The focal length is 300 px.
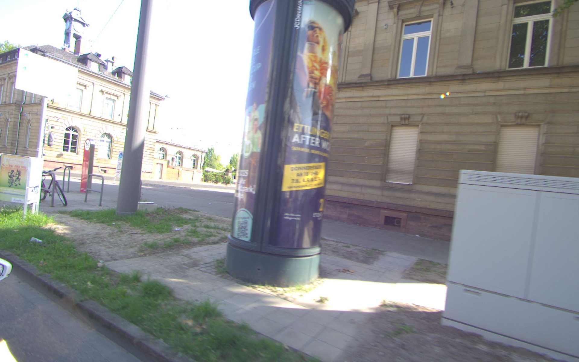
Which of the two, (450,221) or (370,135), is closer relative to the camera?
(450,221)

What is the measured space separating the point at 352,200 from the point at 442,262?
5.47 m

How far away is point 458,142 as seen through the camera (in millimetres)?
10097

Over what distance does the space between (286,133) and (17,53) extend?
18.4ft

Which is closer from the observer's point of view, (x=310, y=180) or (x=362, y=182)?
(x=310, y=180)

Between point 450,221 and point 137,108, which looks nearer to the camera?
point 137,108

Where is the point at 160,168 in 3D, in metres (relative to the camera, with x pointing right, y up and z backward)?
(-17.76, 2.77, -40.64)

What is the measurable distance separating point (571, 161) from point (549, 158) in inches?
20.1

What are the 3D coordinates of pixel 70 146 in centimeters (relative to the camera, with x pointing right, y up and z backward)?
(-2293, 424, -3099)

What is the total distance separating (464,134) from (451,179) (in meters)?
1.50

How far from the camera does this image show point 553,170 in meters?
8.81

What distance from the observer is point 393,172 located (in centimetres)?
1145

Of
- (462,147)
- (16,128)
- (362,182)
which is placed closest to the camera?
(462,147)

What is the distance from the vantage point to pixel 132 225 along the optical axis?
675cm

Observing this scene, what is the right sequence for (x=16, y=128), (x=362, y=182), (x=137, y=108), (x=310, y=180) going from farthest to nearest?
1. (x=16, y=128)
2. (x=362, y=182)
3. (x=137, y=108)
4. (x=310, y=180)

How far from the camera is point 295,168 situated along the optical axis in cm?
416

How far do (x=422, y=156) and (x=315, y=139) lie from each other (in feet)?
25.2

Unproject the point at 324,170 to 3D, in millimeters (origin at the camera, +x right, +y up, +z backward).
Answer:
(518, 271, -4499)

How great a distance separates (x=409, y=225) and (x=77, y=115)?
113 feet

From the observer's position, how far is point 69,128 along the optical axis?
113 ft

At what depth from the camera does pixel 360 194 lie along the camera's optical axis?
38.4 ft

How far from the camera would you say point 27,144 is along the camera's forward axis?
3069 centimetres

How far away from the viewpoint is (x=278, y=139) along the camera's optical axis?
13.3 feet
